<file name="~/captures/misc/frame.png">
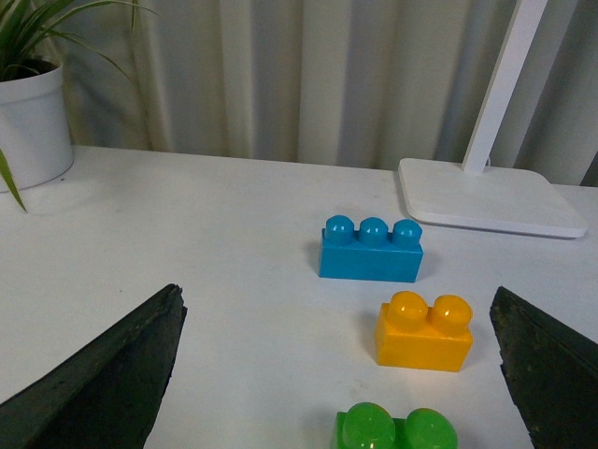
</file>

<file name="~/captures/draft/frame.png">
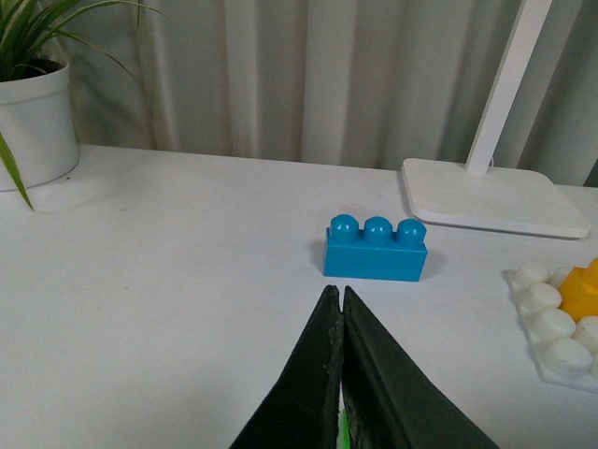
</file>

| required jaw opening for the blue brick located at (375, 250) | 6 centimeters |
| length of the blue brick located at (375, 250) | 10 centimeters |
